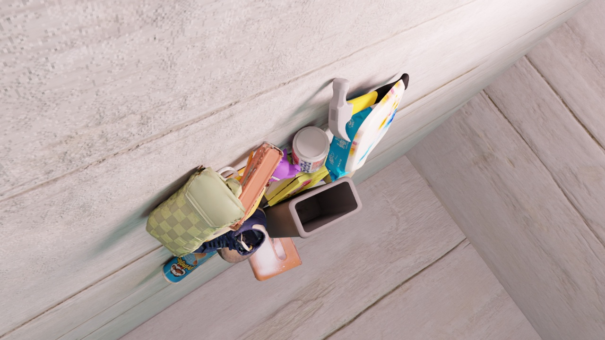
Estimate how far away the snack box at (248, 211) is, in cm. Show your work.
Edges: (225, 166), (215, 238)
True size ~ 16.1 cm
Size in pixels = sqrt((225 - 215)**2 + (238 - 166)**2) = 73 px
Focal length ~ 430 px
Depth = focal length * true size / size in pixels = 430 * 16.1 / 73 = 94.8 cm
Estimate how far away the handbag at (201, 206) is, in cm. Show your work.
Edges: (163, 245), (236, 180)
True size ~ 17.7 cm
Size in pixels = sqrt((236 - 163)**2 + (245 - 180)**2) = 98 px
Depth = focal length * true size / size in pixels = 430 * 17.7 / 98 = 77.7 cm
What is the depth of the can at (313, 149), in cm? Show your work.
Edges: (311, 126), (311, 173)
True size ~ 10.4 cm
Size in pixels = 173 - 126 = 47 px
Depth = focal length * true size / size in pixels = 430 * 10.4 / 47 = 95.1 cm
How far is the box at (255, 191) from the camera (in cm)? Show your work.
Edges: (272, 144), (230, 228)
True size ~ 18.0 cm
Size in pixels = sqrt((272 - 230)**2 + (228 - 144)**2) = 94 px
Depth = focal length * true size / size in pixels = 430 * 18.0 / 94 = 82.3 cm
